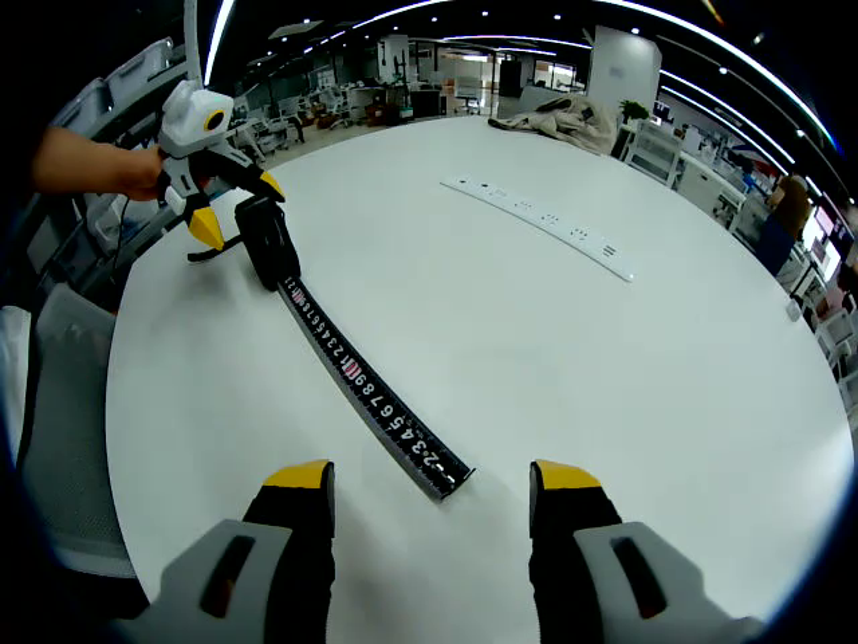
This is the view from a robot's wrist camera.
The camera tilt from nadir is 39 deg.
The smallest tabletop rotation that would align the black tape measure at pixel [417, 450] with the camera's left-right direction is 48 deg.
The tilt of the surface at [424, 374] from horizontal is 0 deg.
